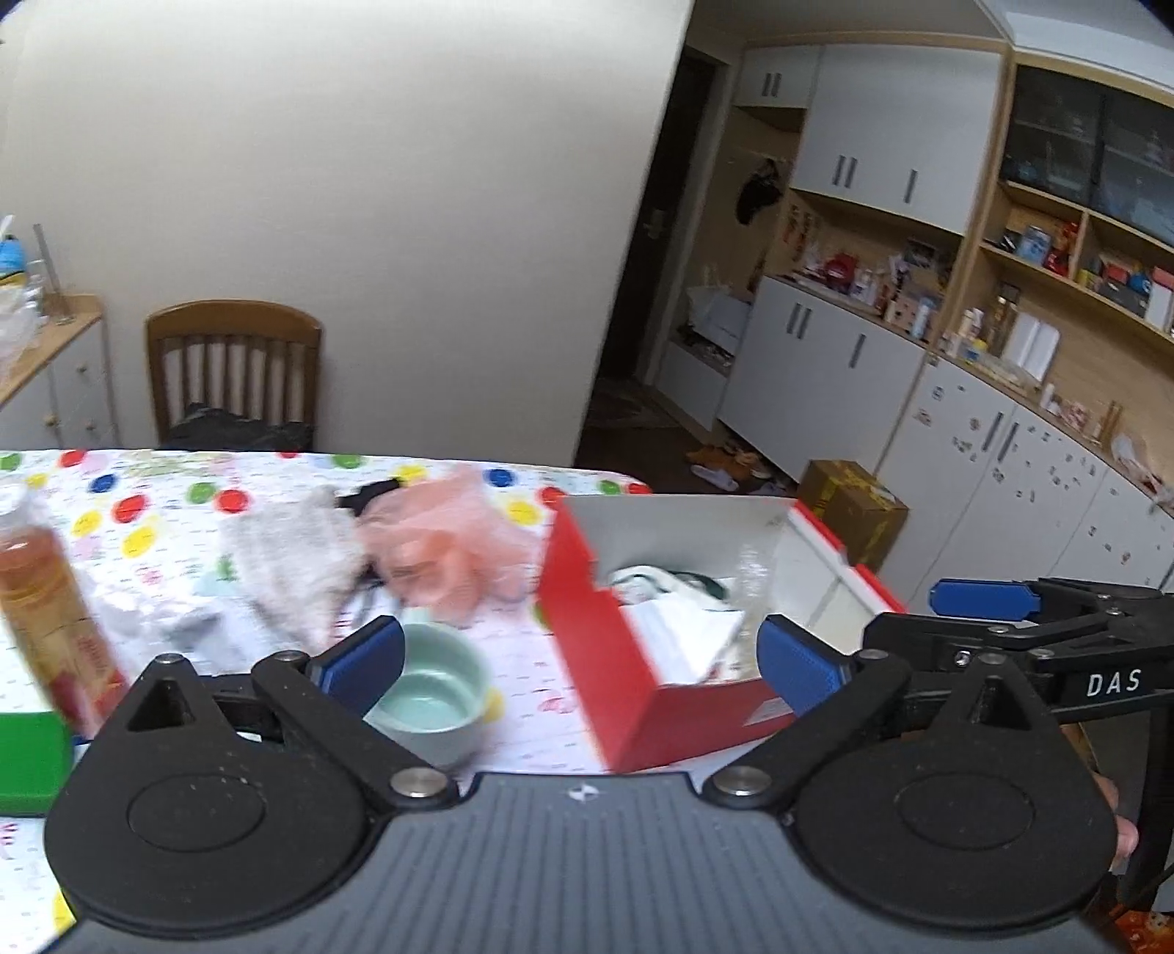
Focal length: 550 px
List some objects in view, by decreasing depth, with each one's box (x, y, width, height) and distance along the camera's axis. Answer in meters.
1. white cabinet: [656, 341, 70, 89]; 2.960 m
2. white cabinet: [718, 280, 205, 198]; 2.206 m
3. white cabinet: [733, 46, 88, 63]; 2.071 m
4. brown cardboard box: [798, 460, 110, 112]; 1.689 m
5. white cabinet: [878, 359, 138, 244]; 1.603 m
6. white cabinet: [790, 44, 212, 189]; 1.561 m
7. white cabinet: [909, 407, 200, 205]; 1.341 m
8. wooden chair: [145, 300, 177, 143]; 1.067 m
9. clear plastic bottle: [729, 544, 44, 135]; 0.477 m
10. pink plastic bag: [357, 467, 181, 158]; 0.422 m
11. light green cup: [366, 622, 125, 148]; 0.357 m
12. red and white box: [538, 495, 365, 277]; 0.324 m
13. white plastic bag: [75, 566, 146, 114]; 0.308 m

